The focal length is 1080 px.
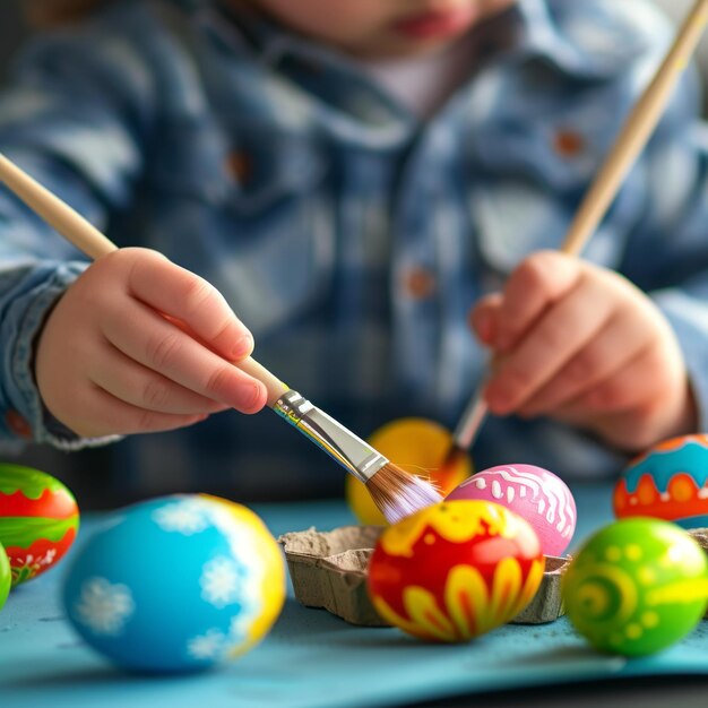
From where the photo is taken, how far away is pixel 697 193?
108cm

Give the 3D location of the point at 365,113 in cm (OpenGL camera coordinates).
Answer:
(1, 23, -104)

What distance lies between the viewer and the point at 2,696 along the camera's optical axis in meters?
0.38

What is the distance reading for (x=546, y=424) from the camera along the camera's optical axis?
3.48 feet

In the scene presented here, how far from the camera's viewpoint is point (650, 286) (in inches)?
44.1

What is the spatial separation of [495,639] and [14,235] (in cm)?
55

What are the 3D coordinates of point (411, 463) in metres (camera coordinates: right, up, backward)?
(0.04, -0.08, -0.77)

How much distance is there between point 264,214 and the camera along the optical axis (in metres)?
1.04

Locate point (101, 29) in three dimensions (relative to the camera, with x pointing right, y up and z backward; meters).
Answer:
(-0.25, 0.31, -1.05)

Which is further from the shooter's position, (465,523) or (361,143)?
(361,143)

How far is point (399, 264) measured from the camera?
103cm

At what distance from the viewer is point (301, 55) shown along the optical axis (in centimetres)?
101

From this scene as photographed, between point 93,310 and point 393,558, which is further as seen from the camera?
point 93,310

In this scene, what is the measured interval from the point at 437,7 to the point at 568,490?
525 mm

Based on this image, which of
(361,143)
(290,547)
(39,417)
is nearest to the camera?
(290,547)

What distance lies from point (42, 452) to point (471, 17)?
2.11 feet

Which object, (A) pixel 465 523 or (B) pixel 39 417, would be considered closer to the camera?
(A) pixel 465 523

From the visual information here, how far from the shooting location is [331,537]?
0.56 meters

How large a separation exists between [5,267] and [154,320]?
0.23 m

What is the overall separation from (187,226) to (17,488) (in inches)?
20.9

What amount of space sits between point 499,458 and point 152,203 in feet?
1.39

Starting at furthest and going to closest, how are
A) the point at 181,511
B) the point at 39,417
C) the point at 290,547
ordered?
the point at 39,417 > the point at 290,547 > the point at 181,511

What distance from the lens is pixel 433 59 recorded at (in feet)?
3.52
